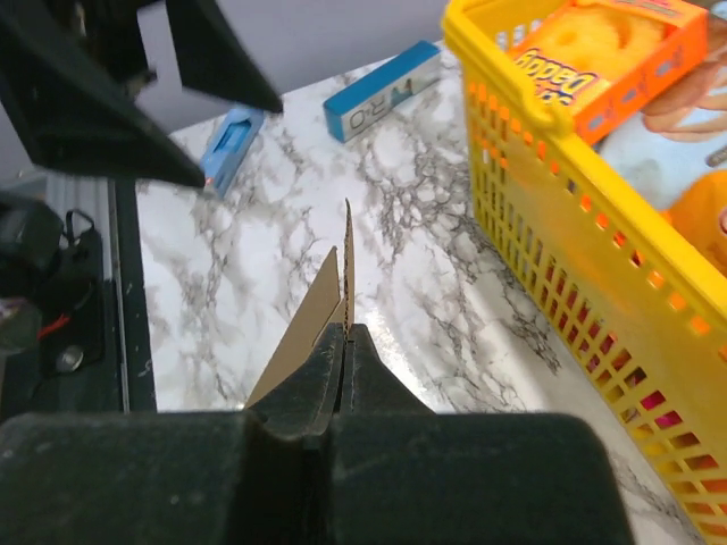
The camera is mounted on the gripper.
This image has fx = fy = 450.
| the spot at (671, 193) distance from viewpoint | 30 cm. |
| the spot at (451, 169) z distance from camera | 57 cm. |
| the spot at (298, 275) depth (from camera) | 51 cm. |
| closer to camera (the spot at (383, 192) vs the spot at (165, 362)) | The spot at (165, 362). |
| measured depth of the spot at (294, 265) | 52 cm. |
